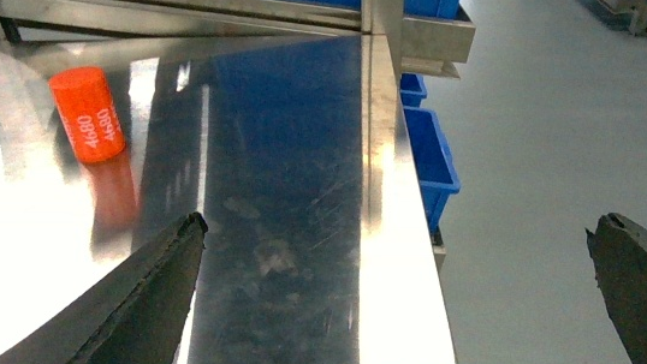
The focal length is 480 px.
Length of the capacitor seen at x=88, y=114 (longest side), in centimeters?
9.3
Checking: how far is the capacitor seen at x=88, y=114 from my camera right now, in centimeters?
45.0
